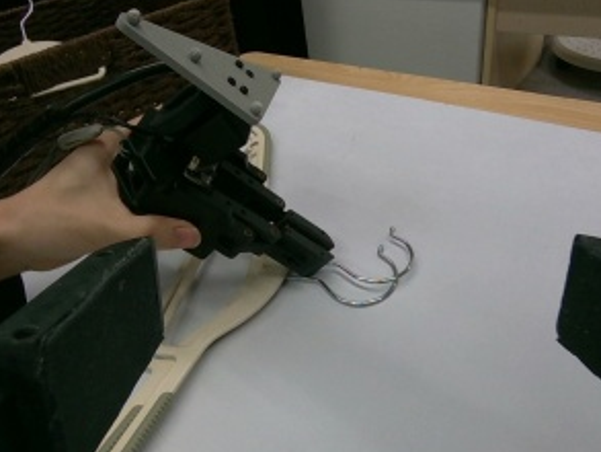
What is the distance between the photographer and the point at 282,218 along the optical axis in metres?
0.291

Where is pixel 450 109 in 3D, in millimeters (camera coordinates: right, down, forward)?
(149, -115, 435)

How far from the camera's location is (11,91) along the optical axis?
36.6cm

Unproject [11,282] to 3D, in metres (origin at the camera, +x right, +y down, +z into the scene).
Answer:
(-0.180, 0.035, 0.283)

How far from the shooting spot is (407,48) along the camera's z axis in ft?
5.082

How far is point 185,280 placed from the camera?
0.314 meters

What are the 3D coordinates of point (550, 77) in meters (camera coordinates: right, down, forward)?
(0.987, -0.588, 1.707)

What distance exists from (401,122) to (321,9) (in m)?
1.425

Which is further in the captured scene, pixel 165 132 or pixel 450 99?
pixel 450 99

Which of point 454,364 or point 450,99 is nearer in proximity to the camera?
point 454,364

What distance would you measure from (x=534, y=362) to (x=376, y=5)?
155.1 cm

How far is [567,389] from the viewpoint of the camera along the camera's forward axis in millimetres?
210

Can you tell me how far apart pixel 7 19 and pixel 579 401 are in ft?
2.279

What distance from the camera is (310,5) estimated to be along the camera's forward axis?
1685 mm

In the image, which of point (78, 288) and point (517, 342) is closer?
point (78, 288)

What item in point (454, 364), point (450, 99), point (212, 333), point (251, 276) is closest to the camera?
point (454, 364)

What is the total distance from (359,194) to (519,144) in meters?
0.145

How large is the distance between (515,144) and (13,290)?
1.277ft

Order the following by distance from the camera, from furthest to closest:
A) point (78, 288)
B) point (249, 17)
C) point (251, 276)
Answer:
point (249, 17)
point (251, 276)
point (78, 288)

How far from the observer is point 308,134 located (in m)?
0.447

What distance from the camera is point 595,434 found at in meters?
0.192

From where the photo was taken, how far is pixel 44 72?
1.246 ft

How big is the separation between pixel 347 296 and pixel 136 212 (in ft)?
0.440
